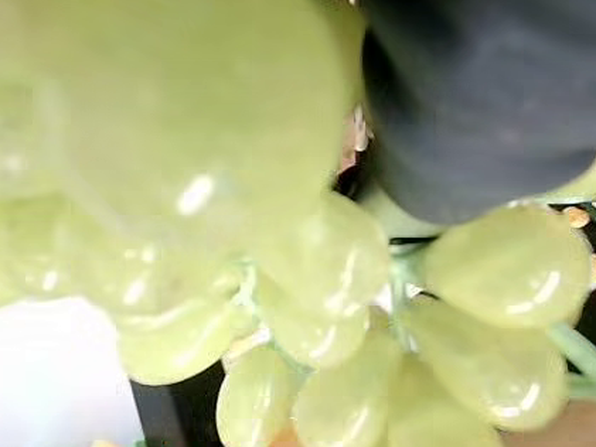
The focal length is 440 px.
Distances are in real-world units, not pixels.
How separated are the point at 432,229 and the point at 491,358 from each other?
0.090 ft

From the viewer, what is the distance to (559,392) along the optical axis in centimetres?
7.7

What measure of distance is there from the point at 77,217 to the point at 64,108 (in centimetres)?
2.1

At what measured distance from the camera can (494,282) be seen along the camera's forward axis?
0.080 metres

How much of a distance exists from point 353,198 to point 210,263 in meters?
0.031

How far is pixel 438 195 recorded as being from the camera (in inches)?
2.69

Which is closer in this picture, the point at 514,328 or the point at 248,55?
the point at 248,55

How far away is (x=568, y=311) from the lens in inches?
3.06

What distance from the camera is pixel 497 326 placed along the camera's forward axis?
0.270 feet

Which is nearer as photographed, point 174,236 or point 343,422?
point 174,236

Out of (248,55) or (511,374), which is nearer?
(248,55)

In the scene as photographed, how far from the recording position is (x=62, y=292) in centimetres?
8.0

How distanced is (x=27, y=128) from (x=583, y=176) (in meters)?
0.076

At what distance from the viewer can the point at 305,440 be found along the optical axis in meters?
0.097

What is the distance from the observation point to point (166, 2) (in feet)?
0.175

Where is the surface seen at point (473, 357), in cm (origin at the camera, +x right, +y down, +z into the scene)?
(3.4, 2.6, 8.1)

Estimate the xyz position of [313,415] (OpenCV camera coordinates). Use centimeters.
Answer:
(0.3, 4.3, 9.6)
